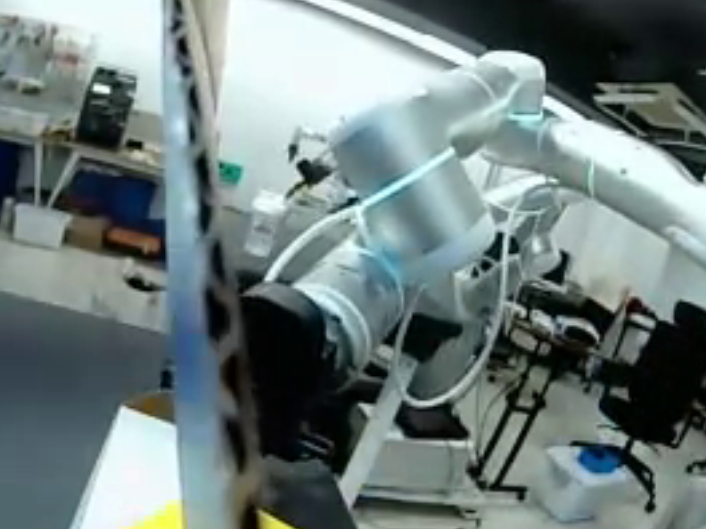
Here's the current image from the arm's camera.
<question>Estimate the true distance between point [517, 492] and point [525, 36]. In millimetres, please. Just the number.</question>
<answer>4132</answer>
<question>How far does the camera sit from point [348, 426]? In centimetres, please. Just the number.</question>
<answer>195.3</answer>
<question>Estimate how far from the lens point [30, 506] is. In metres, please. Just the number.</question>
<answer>0.299</answer>
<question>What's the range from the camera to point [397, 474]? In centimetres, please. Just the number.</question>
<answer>184.5</answer>
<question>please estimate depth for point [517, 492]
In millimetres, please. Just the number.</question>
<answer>2377</answer>
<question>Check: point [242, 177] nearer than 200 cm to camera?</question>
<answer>no</answer>
